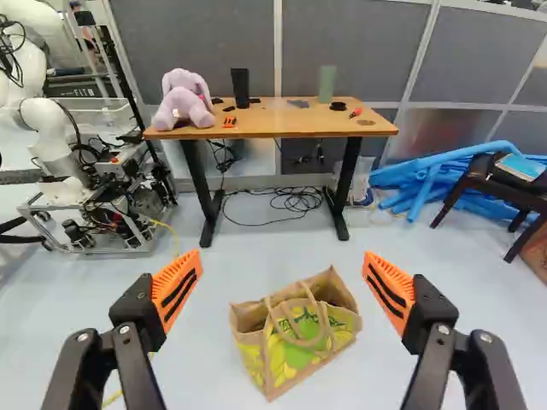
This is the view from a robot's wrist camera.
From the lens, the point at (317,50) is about 112.4 centimeters away.
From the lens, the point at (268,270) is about 115.4 centimeters away.
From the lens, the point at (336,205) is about 138.0 centimeters away.
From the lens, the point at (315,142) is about 150.6 centimeters away.
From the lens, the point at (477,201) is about 149.8 centimeters away.
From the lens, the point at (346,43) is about 111.2 centimeters away.
